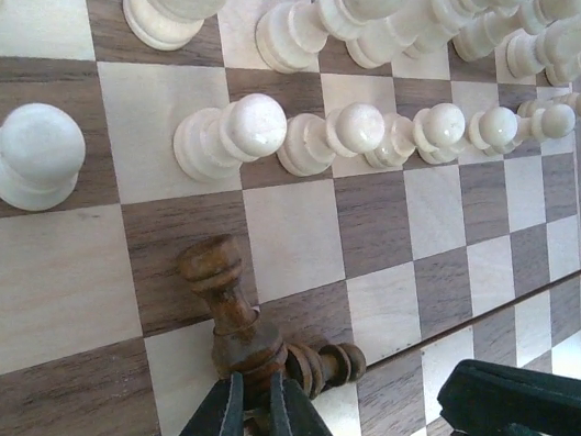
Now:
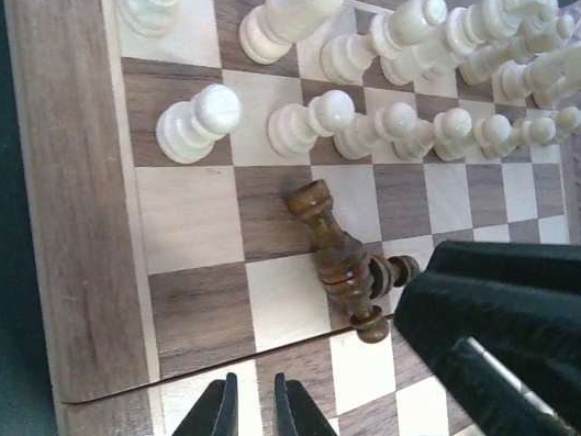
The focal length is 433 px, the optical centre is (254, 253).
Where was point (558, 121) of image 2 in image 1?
[577, 107]
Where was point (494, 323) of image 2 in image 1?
moved
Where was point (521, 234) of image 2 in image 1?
[525, 245]
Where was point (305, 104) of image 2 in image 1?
[233, 105]
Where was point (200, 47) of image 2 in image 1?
[57, 30]
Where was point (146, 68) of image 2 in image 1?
out of view
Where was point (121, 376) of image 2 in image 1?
out of view
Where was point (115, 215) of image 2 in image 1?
out of view
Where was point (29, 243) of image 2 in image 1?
out of view
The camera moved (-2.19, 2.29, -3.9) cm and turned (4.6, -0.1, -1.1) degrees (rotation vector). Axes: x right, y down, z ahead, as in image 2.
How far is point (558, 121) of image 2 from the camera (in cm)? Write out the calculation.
In image 1: (577, 107)
Lens distortion: small
Without the rotation = (577, 107) rotated by (-4.6, 0.1, 1.1) degrees = (573, 151)
Shift in y = 151 − 121 = 30 px
Pixels from centre = 151 − 253 = -102 px
Depth = (focal length × move down − pixels from centre × move ahead) / shift = (433 × 2.29 − (-102) × (-3.9)) / 30 = (991.57 − 397.8) / 30 = 593.77 / 30 = 19.8 cm
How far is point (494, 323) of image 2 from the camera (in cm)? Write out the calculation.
In image 1: it moved, so can't triangulate
Depth by eye ≈ 8.5 cm
